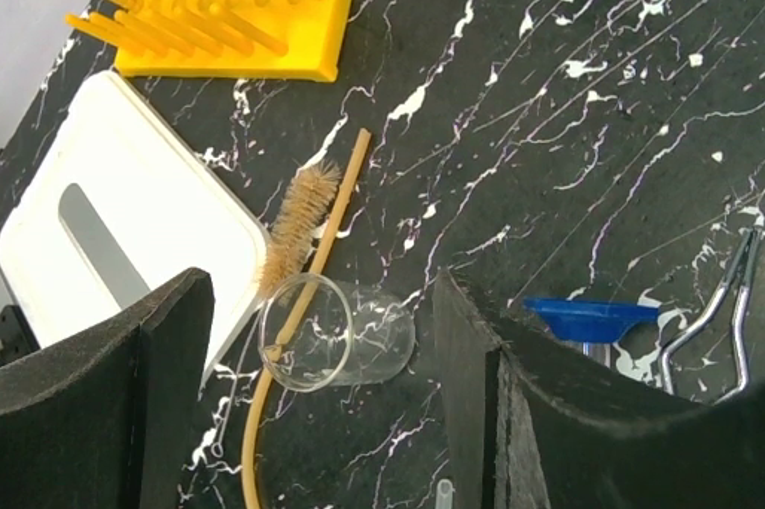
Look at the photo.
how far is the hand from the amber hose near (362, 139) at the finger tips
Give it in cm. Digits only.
25.8
